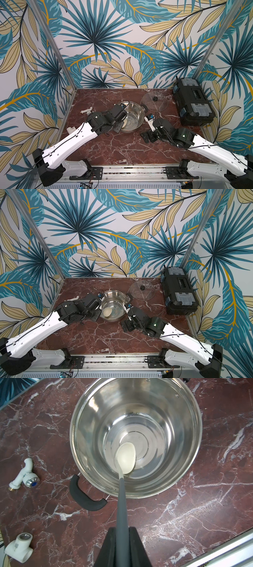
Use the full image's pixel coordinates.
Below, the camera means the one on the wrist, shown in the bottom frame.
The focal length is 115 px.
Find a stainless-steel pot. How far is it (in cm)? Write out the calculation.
Location: (188, 418)
Opposite edges: (69, 432), (201, 432)
Size in the image = 201 - 69 = 132 px
Physical size ≈ 25.8 cm
Depth = focal length * physical size / size in the image = 115 * 25.8 / 132 = 22.5 cm
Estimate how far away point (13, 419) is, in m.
0.423
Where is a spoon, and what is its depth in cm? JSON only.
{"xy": [125, 458], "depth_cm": 29.6}
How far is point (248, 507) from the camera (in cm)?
28.3
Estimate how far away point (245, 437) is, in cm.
30.2
